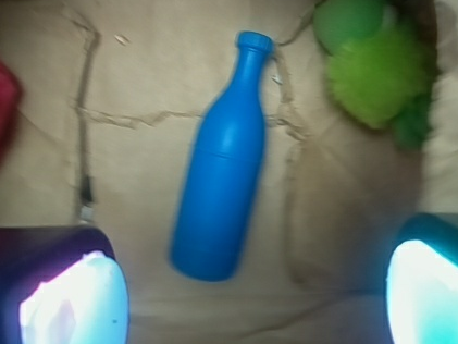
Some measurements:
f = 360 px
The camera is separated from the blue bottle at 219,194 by 6.0 in.
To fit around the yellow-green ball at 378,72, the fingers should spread 1.6 in.
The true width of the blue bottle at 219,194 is 1.2 in.
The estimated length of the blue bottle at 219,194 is 4.3 in.
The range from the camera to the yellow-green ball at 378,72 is 5.6 in.
